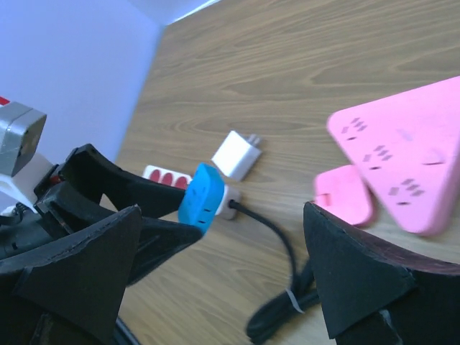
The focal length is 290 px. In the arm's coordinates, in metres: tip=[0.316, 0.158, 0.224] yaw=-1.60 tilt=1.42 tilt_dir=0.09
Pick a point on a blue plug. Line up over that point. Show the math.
Blue plug: pixel (203, 197)
Where the gripper would land: (358, 265)
Offset right in the image ≈ -0.073 m
Offset up in the image ≈ 0.049 m
Image right, in the arm's axes = (cos(yaw), sin(yaw)) = (cos(-1.60), sin(-1.60)) = (-0.029, -1.000)
Image up, in the arm's axes = (-sin(yaw), cos(yaw)) = (1.000, -0.029)
Move = offset right · image right + offset up · image up = -0.073 · (-0.029, -1.000) + 0.049 · (1.000, -0.029) = (0.051, 0.072) m
Target = tip + move = (0.316, 0.158) + (0.051, 0.072) = (0.367, 0.230) m
Length of the move = √(0.051² + 0.072²) = 0.088 m
Lined up already (within 0.02 m)? 0.088 ≥ 0.02, so no
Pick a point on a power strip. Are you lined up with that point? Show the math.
Power strip: pixel (399, 138)
Where the gripper would land: (358, 265)
Offset right in the image ≈ 0.074 m
Offset up in the image ≈ 0.094 m
Image right, in the arm's axes = (cos(yaw), sin(yaw)) = (cos(-1.60), sin(-1.60)) = (-0.029, -1.000)
Image up, in the arm's axes = (-sin(yaw), cos(yaw)) = (1.000, -0.029)
Move = offset right · image right + offset up · image up = 0.074 · (-0.029, -1.000) + 0.094 · (1.000, -0.029) = (0.092, -0.077) m
Target = tip + move = (0.316, 0.158) + (0.092, -0.077) = (0.408, 0.081) m
Length of the move = √(0.092² + (-0.077)²) = 0.120 m
Lined up (within 0.02 m)? 0.120 ≥ 0.02, so no
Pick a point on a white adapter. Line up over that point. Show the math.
White adapter: pixel (237, 154)
Where the gripper would land: (358, 265)
Offset right in the image ≈ -0.119 m
Offset up in the image ≈ 0.163 m
Image right, in the arm's axes = (cos(yaw), sin(yaw)) = (cos(-1.60), sin(-1.60)) = (-0.029, -1.000)
Image up, in the arm's axes = (-sin(yaw), cos(yaw)) = (1.000, -0.029)
Move = offset right · image right + offset up · image up = -0.119 · (-0.029, -1.000) + 0.163 · (1.000, -0.029) = (0.166, 0.114) m
Target = tip + move = (0.316, 0.158) + (0.166, 0.114) = (0.482, 0.272) m
Length of the move = √(0.166² + 0.114²) = 0.201 m
Lined up already (within 0.02 m)? 0.201 ≥ 0.02, so no
